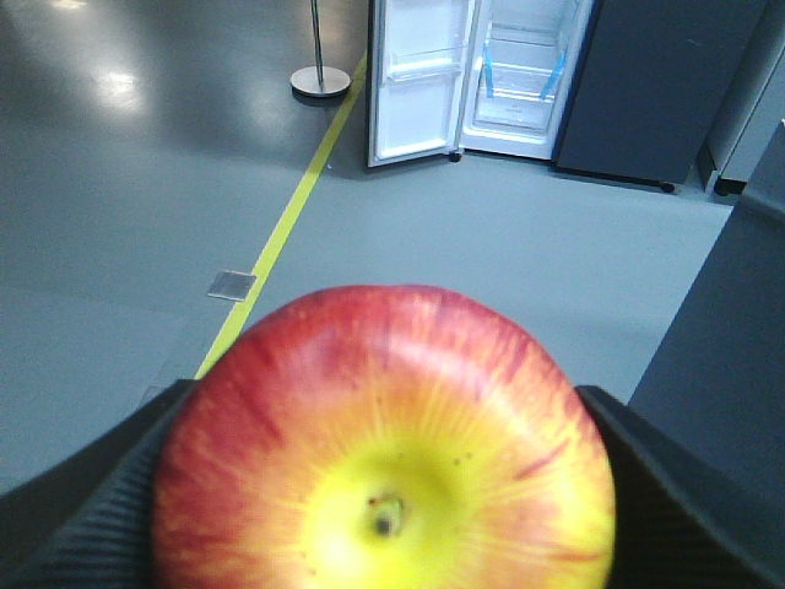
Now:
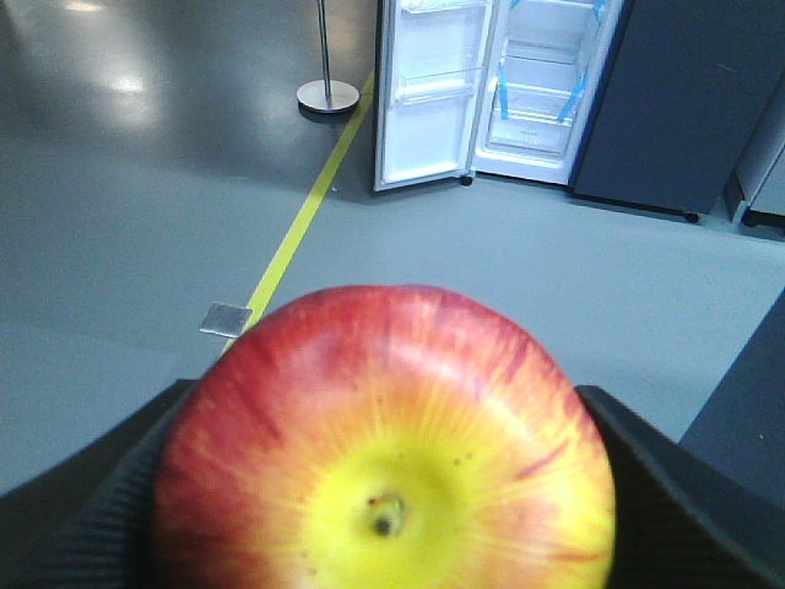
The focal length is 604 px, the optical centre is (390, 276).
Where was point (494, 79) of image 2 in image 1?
[480, 58]
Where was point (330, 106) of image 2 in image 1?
[323, 90]
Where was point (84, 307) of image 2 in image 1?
[95, 276]
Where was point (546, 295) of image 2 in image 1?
[532, 259]
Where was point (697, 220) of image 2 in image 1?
[672, 190]
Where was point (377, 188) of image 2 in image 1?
[370, 164]
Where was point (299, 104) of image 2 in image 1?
[293, 89]
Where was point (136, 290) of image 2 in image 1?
[144, 260]
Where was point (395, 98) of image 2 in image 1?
[387, 76]
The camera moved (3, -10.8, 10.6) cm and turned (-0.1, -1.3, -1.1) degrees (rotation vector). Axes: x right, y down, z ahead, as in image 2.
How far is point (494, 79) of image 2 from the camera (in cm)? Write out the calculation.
Match in image 1: (480, 58)
Lens distortion: small
Corrected for the turn = (480, 58) rotated by (0.1, 1.3, 1.1) degrees = (498, 58)
Disparity in y = 58 - 79 = -21 px
Pixels from centre = 58 - 276 = -218 px
Depth = (focal length * move down - pixels from centre * move ahead) / disparity = (604 * (-10.8) - (-218) * 10.6) / (-21) = (-6523.2 - (-2310.8)) / (-21) = -4212.4 / (-21) = 200.6 cm
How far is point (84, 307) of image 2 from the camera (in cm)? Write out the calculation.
Match in image 1: (95, 276)
Lens distortion: small
Corrected for the turn = (95, 276) rotated by (0.1, 1.3, 1.1) degrees = (112, 269)
Disparity in y = 269 - 307 = -38 px
Pixels from centre = 269 - 276 = -7 px
Depth = (focal length * move down - pixels from centre * move ahead) / disparity = (604 * (-10.8) - (-7) * 10.6) / (-38) = (-6523.2 - (-74.2)) / (-38) = -6449 / (-38) = 169.7 cm
